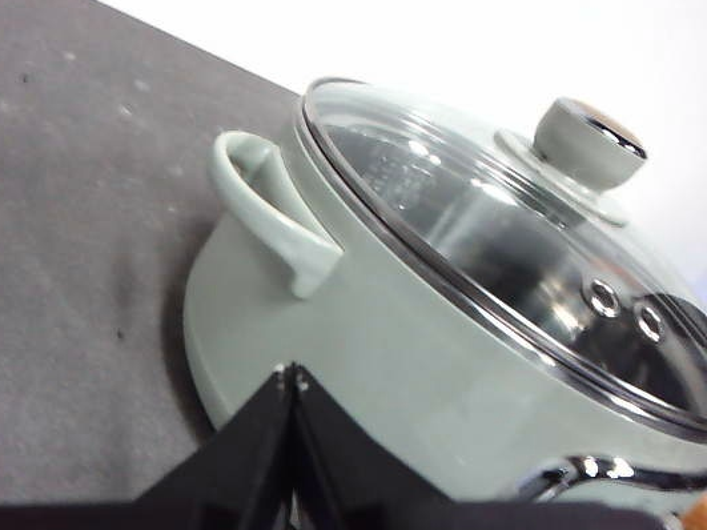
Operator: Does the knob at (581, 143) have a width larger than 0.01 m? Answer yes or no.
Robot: Yes.
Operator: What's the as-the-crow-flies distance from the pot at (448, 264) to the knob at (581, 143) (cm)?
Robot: 10.5 cm.
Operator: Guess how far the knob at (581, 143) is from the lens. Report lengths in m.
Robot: 0.249 m.
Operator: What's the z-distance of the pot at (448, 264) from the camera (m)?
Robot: 0.189 m.
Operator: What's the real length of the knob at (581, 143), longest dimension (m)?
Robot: 0.043 m.
